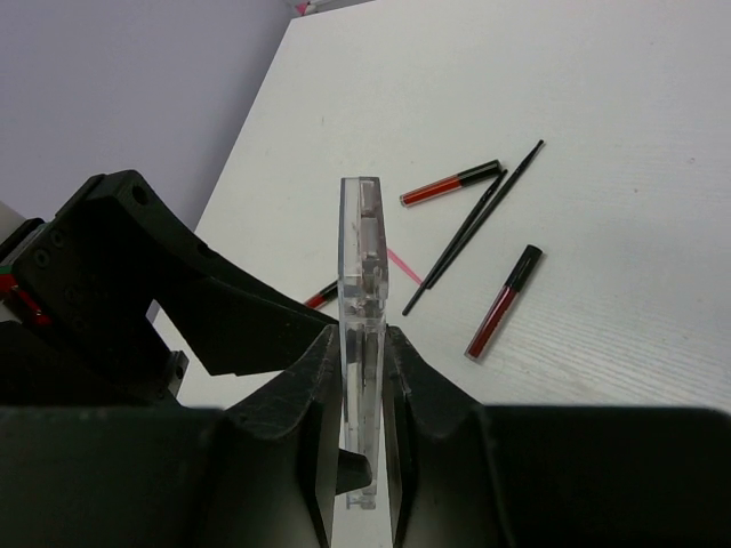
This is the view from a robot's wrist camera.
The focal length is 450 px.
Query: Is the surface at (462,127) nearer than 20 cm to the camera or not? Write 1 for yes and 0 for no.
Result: 0
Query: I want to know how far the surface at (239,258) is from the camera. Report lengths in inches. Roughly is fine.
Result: Looks like 24 in.
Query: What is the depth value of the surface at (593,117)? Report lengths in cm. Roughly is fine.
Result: Roughly 37 cm from the viewpoint.
